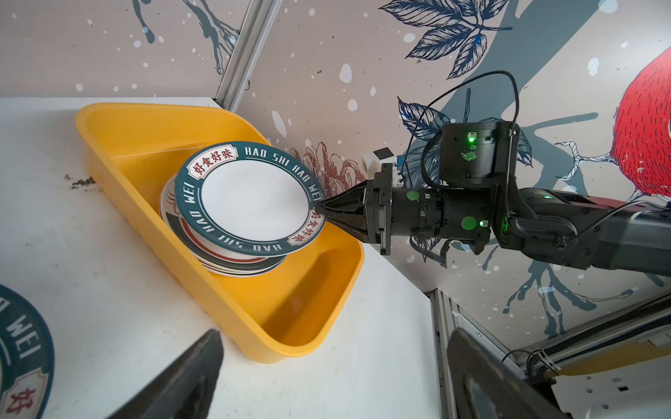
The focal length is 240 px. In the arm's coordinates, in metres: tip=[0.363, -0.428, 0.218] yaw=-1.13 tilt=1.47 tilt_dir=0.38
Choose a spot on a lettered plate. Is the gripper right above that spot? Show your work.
Lettered plate: at (250, 199)
Spot straight below the gripper: below the image
Offset right in the image ≈ -0.047 m
Offset up in the image ≈ 0.207 m
Image right, in the arm's axes = (cos(yaw), sin(yaw)) = (cos(-1.13), sin(-1.13)) = (0.427, -0.904)
Image up, in the arm's axes = (-sin(yaw), cos(yaw)) = (0.904, 0.427)
Move = offset right × image right + offset up × image up = -0.047 × (0.427, -0.904) + 0.207 × (0.904, 0.427) = (0.167, 0.131) m
Target = tip + move = (0.363, -0.428) + (0.167, 0.131) = (0.530, -0.297) m
Length of the move = √(0.167² + 0.131²) = 0.212 m
Lined up (within 0.02 m)? 0.212 ≥ 0.02, so no
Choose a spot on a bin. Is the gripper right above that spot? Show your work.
Bin: at (145, 119)
Spot straight below the gripper: below the image
Offset right in the image ≈ -0.210 m
Offset up in the image ≈ 0.272 m
Image right, in the arm's axes = (cos(yaw), sin(yaw)) = (cos(-1.13), sin(-1.13)) = (0.427, -0.904)
Image up, in the arm's axes = (-sin(yaw), cos(yaw)) = (0.904, 0.427)
Move = offset right × image right + offset up × image up = -0.210 × (0.427, -0.904) + 0.272 × (0.904, 0.427) = (0.156, 0.306) m
Target = tip + move = (0.363, -0.428) + (0.156, 0.306) = (0.519, -0.122) m
Length of the move = √(0.156² + 0.306²) = 0.343 m
Lined up (within 0.02 m)? 0.343 ≥ 0.02, so no
